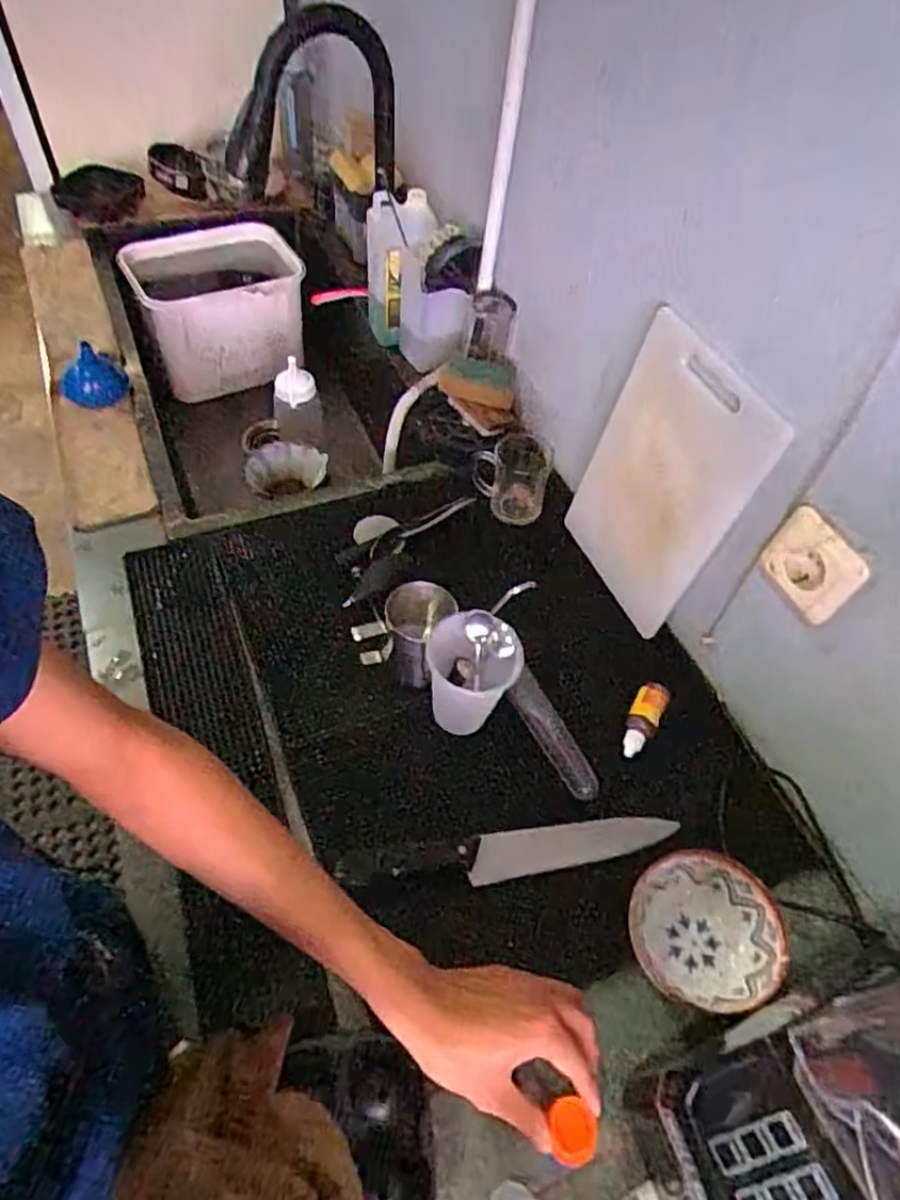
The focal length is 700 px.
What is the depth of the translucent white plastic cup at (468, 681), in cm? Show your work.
Endpoints: (473, 610), (473, 734)
Physical size ≈ 12.1 cm
Apparent size = 734 − 610 = 124 px
Distance from the camera = focal length × physical size / apparent size = 700 × 12.1 / 124 = 68.3 cm
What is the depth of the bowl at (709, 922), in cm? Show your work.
Endpoints: (709, 850), (709, 1013)
Physical size ≈ 13.8 cm
Apparent size = 1013 − 850 = 163 px
Distance from the camera = focal length × physical size / apparent size = 700 × 13.8 / 163 = 59.3 cm
